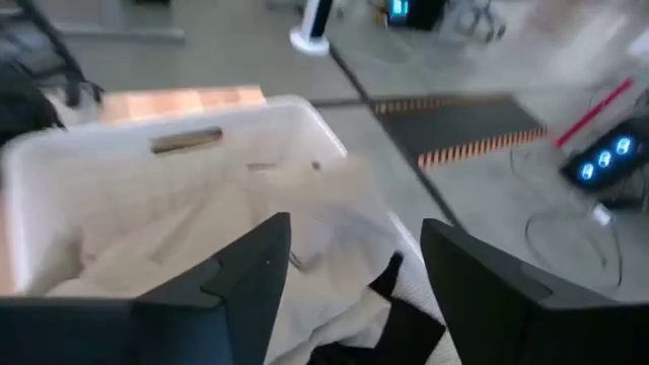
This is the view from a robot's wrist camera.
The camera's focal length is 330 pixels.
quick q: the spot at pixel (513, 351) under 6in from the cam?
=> Yes
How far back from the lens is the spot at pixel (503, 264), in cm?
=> Around 7.1cm
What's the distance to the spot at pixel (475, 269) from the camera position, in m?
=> Around 0.074m
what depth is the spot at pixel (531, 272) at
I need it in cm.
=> Around 6.7cm
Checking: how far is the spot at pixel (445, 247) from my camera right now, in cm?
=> Around 8.8cm
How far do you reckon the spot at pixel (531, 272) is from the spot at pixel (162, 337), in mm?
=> Around 68mm
